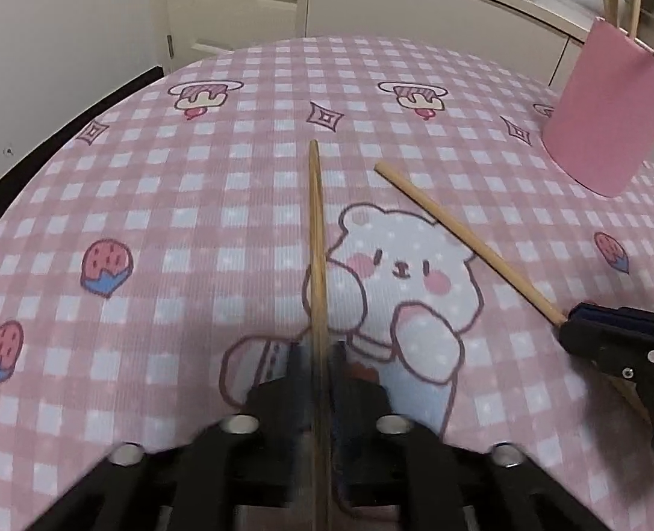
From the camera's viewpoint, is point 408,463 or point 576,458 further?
point 576,458

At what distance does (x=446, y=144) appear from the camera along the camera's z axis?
21.5 centimetres

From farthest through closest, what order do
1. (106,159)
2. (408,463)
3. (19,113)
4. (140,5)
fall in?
(140,5) > (19,113) > (106,159) > (408,463)

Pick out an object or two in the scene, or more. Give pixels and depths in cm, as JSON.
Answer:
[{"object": "pink cup", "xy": [609, 114], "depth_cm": 17.0}]

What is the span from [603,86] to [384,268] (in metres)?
0.19

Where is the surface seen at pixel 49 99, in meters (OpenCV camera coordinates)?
(-1.048, -0.626, 1.011)

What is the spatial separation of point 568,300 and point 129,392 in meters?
0.20

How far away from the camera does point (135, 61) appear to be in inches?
50.61

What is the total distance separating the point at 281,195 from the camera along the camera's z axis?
0.18 metres

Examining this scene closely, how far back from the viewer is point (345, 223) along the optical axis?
0.17m

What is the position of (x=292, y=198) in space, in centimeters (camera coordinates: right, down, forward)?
(-1.7, -3.2, 17.6)

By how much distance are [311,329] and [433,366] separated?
0.05 meters

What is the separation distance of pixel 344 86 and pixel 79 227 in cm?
19.6

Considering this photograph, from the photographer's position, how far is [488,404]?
126 mm

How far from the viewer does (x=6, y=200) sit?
1.02 metres

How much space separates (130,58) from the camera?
4.102 feet

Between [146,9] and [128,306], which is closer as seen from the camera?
[128,306]

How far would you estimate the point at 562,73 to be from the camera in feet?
1.21
